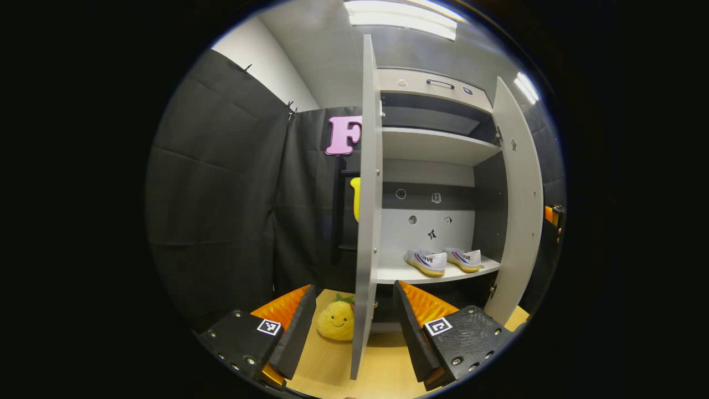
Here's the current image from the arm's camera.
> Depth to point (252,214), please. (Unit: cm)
Roughly 106.1 cm.
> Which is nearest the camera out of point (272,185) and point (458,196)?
Point (458,196).
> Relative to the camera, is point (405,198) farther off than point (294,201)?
No.
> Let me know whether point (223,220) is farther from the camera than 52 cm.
Yes.
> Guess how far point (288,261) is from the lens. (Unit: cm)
Roughly 119.9 cm.
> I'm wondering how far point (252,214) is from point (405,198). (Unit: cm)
Roughly 97.3 cm.
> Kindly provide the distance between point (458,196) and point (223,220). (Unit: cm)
Roughly 125.9 cm.
